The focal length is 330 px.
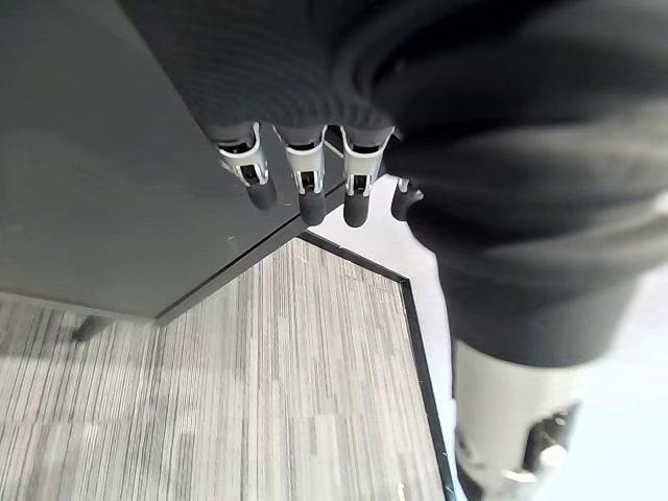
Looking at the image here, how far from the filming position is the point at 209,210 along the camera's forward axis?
28.3 centimetres

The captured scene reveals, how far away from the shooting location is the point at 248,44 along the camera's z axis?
6.2 cm

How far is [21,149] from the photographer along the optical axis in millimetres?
220

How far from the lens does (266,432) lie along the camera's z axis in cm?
70.3

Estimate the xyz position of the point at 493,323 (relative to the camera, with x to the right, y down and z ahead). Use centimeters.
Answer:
(3.6, 1.3, 7.8)

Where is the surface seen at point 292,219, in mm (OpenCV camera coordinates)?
(-46, -47, 308)

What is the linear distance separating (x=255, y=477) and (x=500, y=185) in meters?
0.758

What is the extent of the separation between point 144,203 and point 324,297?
2.358 ft

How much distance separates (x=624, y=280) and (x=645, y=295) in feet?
3.928

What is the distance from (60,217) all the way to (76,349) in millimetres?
346

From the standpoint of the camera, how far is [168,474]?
0.548 metres

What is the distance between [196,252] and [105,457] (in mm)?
404

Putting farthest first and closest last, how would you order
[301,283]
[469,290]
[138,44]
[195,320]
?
[301,283] > [195,320] > [138,44] > [469,290]

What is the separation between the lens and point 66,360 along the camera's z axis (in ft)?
1.655

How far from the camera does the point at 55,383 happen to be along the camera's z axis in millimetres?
486

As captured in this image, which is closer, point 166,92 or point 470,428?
point 470,428

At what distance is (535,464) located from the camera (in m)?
0.090

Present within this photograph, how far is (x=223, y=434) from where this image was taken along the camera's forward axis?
0.638 m

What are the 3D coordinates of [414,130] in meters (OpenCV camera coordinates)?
(0.015, -0.028, 0.065)

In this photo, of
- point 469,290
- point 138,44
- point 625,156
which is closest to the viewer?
point 625,156

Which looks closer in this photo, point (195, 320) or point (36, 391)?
point (36, 391)

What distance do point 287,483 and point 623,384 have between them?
3.091 feet

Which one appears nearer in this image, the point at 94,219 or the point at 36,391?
the point at 94,219
